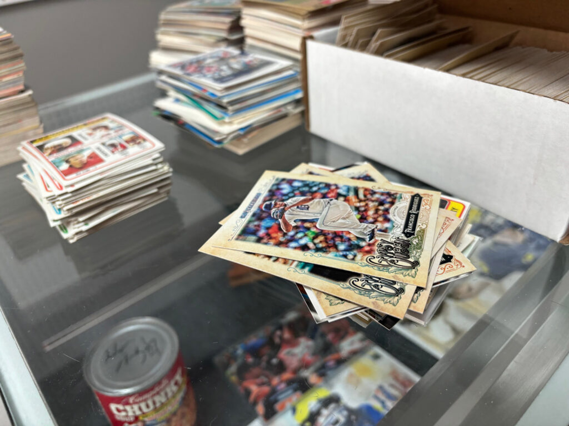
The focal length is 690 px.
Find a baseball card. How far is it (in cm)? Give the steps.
Position in the image: (338, 226)
Edges: (233, 215), (434, 236)
Apparent size = sqrt((434 - 233)**2 + (236 - 215)**2) = 202 px
True size ~ 8.6 cm
Distance from the camera = focal length * true size / apparent size = 690 * 8.6 / 202 = 29.4 cm
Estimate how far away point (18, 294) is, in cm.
29.4
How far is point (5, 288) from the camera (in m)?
0.298
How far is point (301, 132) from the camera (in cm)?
39.1
